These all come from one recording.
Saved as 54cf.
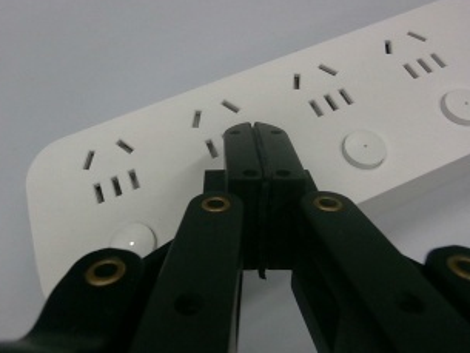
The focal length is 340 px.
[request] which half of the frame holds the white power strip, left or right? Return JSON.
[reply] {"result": "right"}
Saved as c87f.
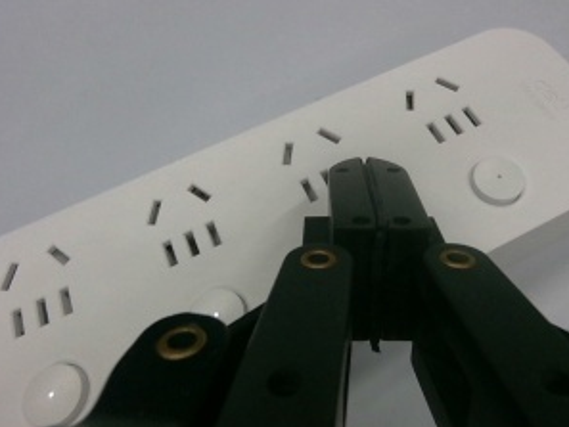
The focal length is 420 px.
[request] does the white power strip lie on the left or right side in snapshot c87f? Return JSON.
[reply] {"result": "right"}
